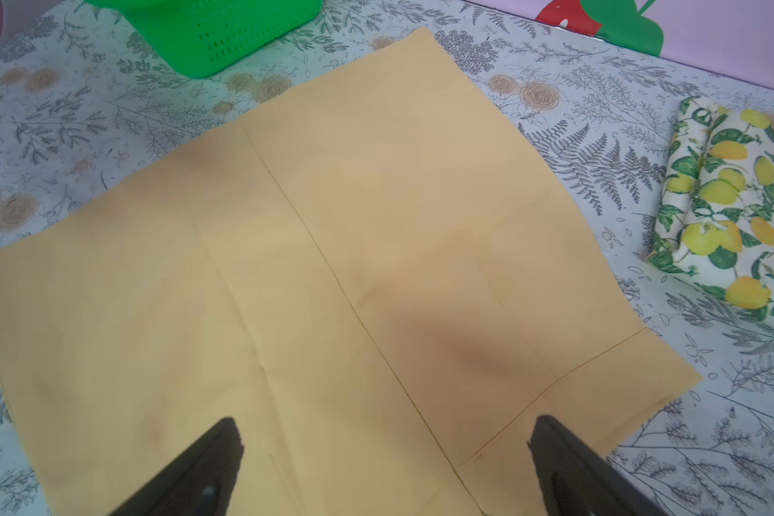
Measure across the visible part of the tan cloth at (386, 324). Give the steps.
Real span ≈ 43.5 cm
Edges: (53, 510), (581, 217)
Apparent span = √((581 − 53)² + (510 − 217)²) = 604 px
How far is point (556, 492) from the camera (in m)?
0.08
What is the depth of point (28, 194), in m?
0.29
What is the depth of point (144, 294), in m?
0.25
